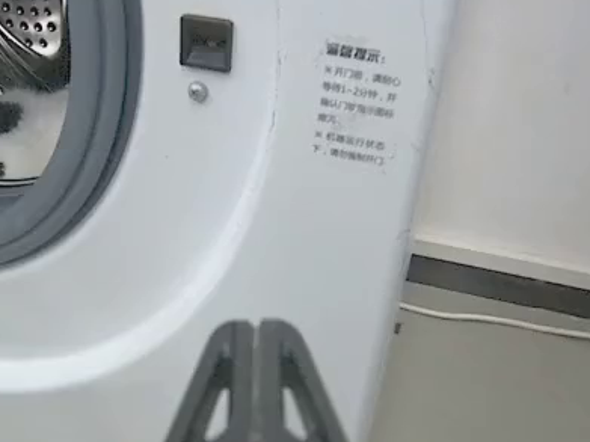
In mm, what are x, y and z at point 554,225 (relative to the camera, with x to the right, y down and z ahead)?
(316, 7, 941)

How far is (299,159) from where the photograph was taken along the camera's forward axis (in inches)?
13.01

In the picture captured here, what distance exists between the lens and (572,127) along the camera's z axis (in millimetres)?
888

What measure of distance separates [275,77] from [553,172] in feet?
2.20

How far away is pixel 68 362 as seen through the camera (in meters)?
0.44

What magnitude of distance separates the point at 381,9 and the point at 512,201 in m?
0.69

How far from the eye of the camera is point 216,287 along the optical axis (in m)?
0.37

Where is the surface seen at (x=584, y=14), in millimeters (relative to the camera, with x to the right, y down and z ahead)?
(297, -209, 836)

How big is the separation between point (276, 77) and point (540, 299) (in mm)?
745

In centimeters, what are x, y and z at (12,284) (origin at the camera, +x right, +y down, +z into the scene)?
(-17.0, 3.6, 44.0)

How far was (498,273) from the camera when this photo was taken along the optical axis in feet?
3.21

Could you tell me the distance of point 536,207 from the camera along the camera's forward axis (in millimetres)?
940

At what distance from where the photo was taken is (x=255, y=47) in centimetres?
33.2

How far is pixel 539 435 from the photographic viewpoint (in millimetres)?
795

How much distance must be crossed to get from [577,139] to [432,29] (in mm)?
655

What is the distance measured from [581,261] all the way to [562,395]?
0.610 ft

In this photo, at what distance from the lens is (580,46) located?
0.85 metres
